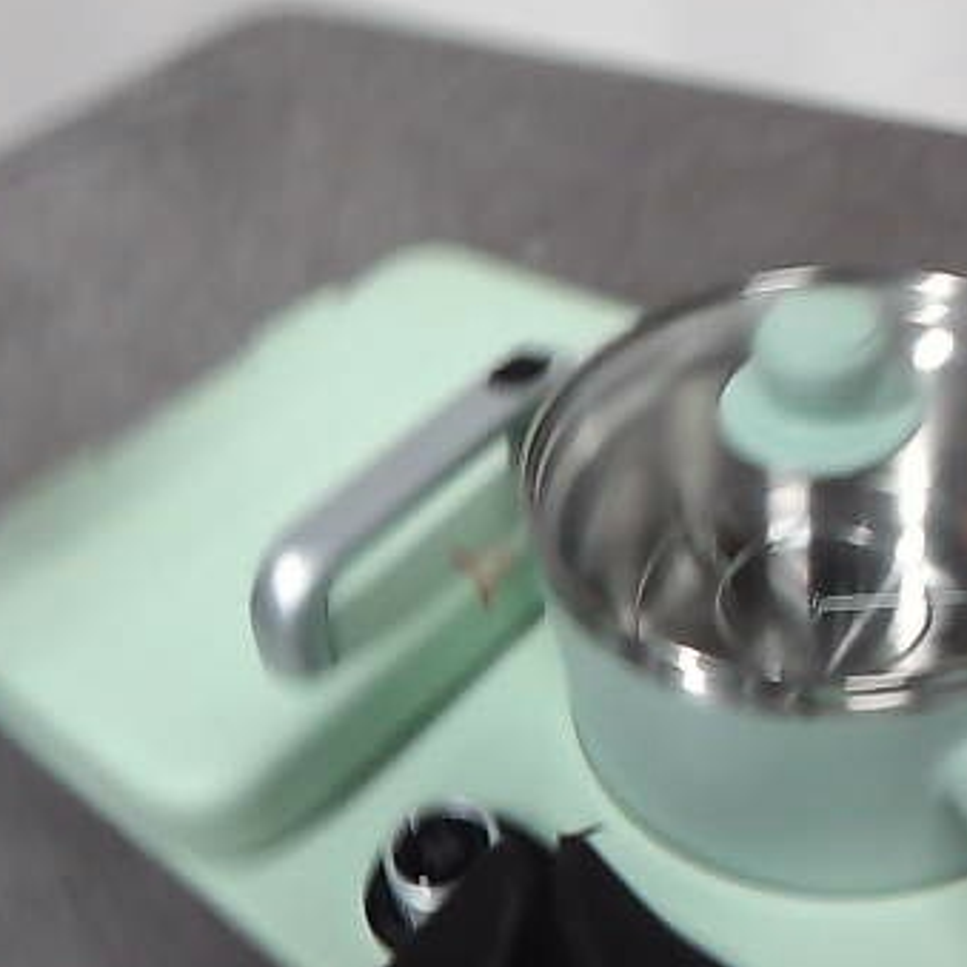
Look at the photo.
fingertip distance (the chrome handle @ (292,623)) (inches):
10
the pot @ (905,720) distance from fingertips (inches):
7
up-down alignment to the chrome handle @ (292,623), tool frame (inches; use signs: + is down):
3
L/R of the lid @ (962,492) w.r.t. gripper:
right
